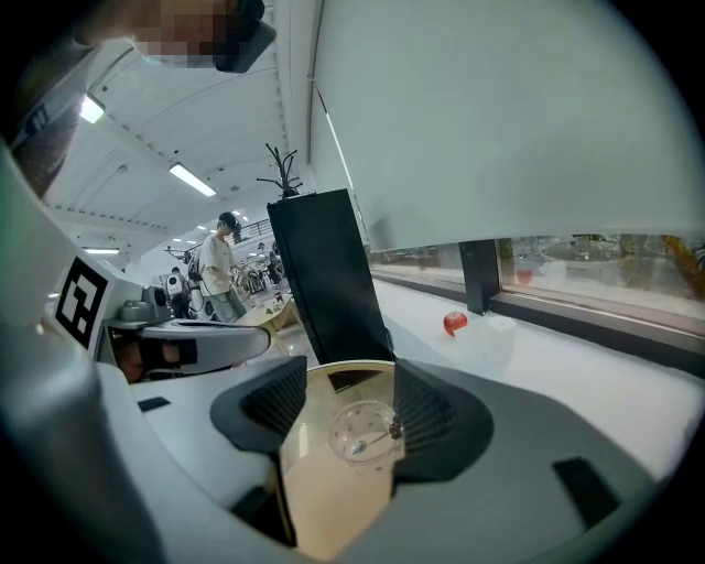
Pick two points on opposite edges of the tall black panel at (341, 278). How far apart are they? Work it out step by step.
Physical size: about 39.7 cm
Edges: (292, 293), (369, 270)
Apparent size = sqrt((369 - 292)^2 + (293 - 270)^2) = 80 px
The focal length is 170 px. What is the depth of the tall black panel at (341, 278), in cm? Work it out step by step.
Depth = focal length * physical size / apparent size = 170 * 39.7 / 80 = 84.4 cm
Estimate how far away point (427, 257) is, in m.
1.248
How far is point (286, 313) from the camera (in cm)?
153.8
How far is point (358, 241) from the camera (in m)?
0.815
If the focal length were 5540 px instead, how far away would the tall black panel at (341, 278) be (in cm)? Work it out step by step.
Depth = focal length * physical size / apparent size = 5540 * 39.7 / 80 = 2749.2 cm
